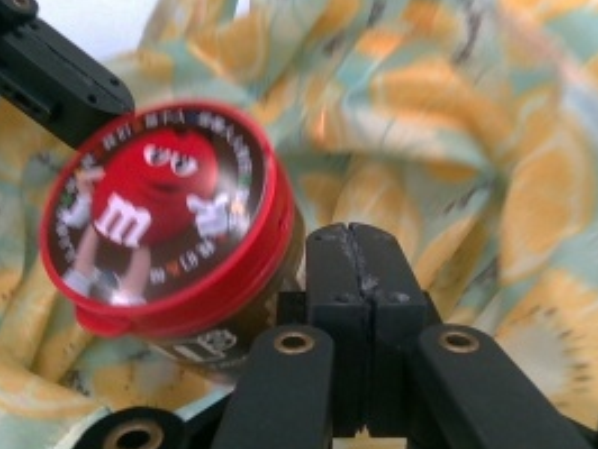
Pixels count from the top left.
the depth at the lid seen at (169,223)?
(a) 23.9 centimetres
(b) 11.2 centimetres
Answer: b
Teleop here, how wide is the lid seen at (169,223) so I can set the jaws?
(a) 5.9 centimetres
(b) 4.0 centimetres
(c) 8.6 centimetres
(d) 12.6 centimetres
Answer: a
